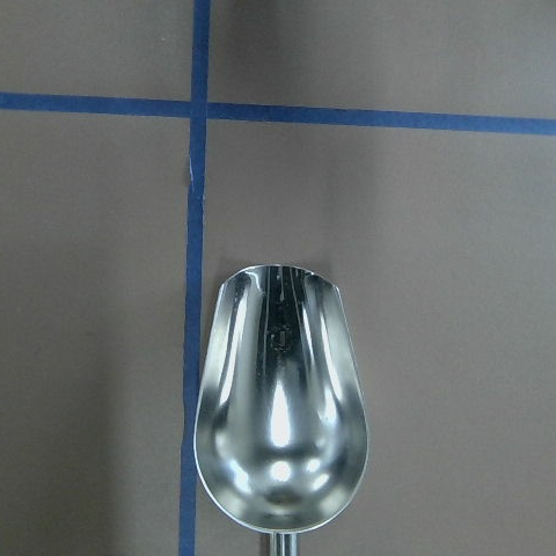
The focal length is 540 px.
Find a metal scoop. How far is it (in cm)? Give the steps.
Position in the image: (280, 429)
Edge pixels: (197, 410), (363, 410)
Size in the image = 363 − 197 = 166 px
Actual size ≈ 10.0 cm
Distance from the camera = focal length × actual size ÷ size in the image = 540 × 10.0 ÷ 166 = 32.5 cm
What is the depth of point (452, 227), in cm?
34.7
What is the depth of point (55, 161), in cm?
32.4
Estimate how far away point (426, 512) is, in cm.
34.8
